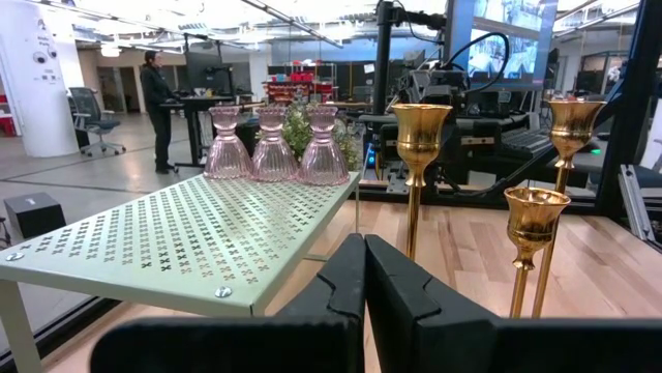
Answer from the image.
the gold holders at (420, 145) forward offset from the fingertips along the gripper's axis - 8.4 centimetres.
alignment offset from the gripper's centerline to the gold holders at (420, 145) - Right: 3.7 centimetres, up: 1.6 centimetres.
